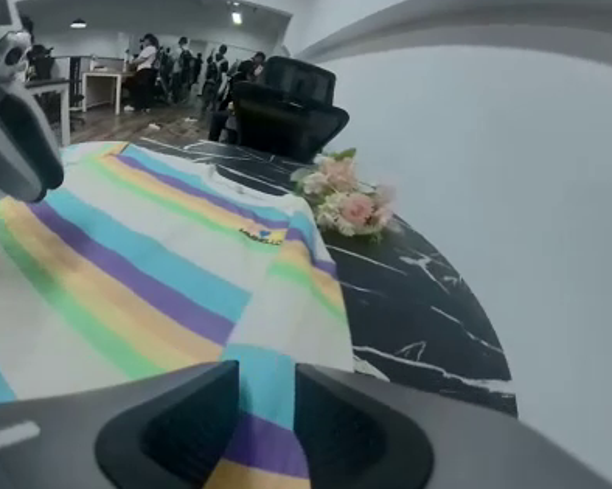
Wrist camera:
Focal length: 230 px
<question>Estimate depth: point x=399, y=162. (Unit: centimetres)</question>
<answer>97.7 cm.</answer>
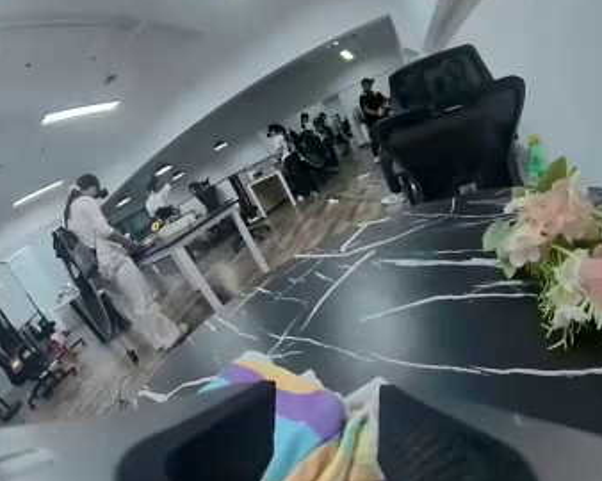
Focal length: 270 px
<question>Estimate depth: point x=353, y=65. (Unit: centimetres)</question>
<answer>409.1 cm.</answer>
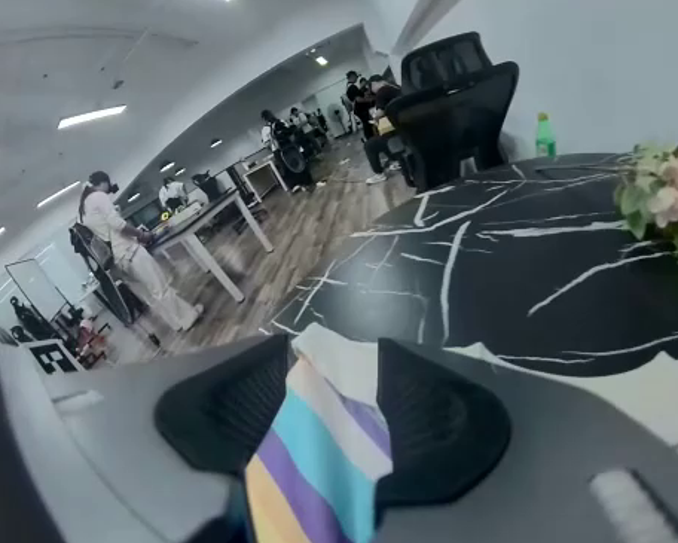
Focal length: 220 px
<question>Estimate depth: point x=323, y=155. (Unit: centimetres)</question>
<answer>450.4 cm.</answer>
